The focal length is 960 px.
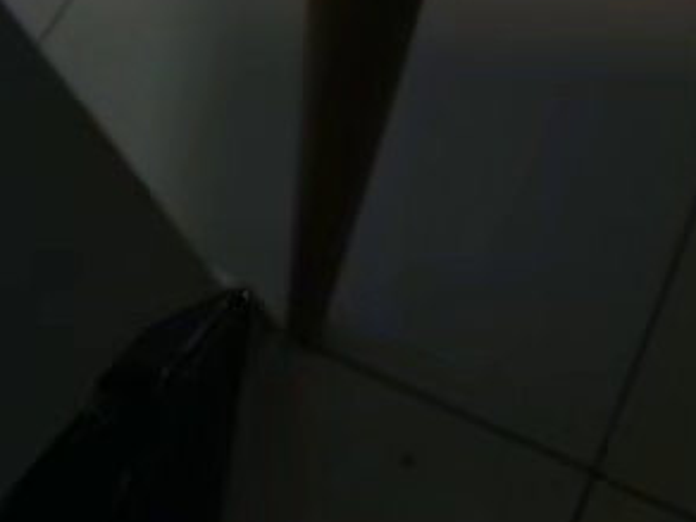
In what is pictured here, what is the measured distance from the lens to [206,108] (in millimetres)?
831

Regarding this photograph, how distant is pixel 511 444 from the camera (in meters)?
0.73

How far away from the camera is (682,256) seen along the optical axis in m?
0.75

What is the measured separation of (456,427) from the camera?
73.7cm

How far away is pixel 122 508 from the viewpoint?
0.257 ft

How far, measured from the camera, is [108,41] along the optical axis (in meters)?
0.86

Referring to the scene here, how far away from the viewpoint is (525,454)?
72.2cm

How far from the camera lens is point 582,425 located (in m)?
0.72
